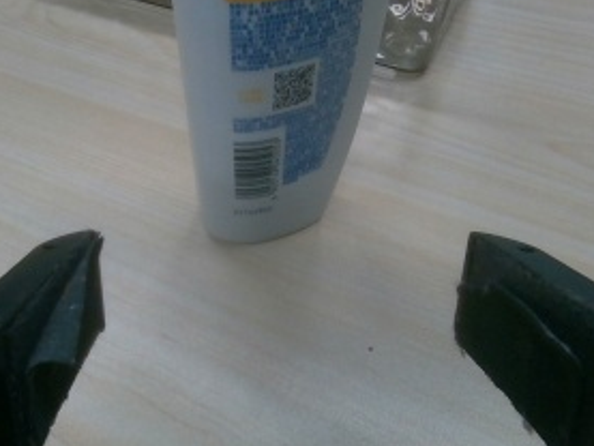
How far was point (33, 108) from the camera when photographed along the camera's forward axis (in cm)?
22.4

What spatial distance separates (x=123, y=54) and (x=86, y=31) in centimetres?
3.9

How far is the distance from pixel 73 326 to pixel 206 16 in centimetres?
7.7

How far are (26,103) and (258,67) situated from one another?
169 millimetres

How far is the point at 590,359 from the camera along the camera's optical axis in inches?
2.85

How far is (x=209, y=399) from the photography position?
144 millimetres

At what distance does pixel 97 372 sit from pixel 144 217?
0.066 m

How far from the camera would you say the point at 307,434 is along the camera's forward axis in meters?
0.141

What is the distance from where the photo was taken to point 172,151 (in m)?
0.211

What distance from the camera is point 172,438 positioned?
0.446ft

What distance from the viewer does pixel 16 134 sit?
211mm

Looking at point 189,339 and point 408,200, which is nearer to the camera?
point 189,339

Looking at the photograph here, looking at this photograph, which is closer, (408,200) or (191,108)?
(191,108)

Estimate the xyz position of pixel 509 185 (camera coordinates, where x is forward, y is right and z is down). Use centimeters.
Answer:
(21.3, 9.0, -1.6)

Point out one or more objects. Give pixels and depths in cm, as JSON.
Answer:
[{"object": "bottle", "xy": [275, 95], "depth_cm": 12.9}]

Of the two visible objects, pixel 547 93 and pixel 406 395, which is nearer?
pixel 406 395

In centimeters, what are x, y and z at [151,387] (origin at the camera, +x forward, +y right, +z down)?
(14.4, -4.7, 5.3)

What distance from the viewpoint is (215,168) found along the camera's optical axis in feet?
0.489
